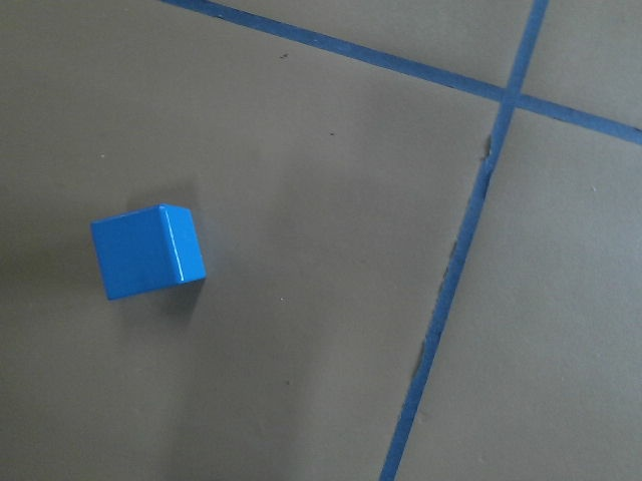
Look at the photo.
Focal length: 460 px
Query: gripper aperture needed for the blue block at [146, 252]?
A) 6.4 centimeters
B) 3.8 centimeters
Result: A) 6.4 centimeters
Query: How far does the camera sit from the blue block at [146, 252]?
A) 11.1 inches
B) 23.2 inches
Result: A) 11.1 inches
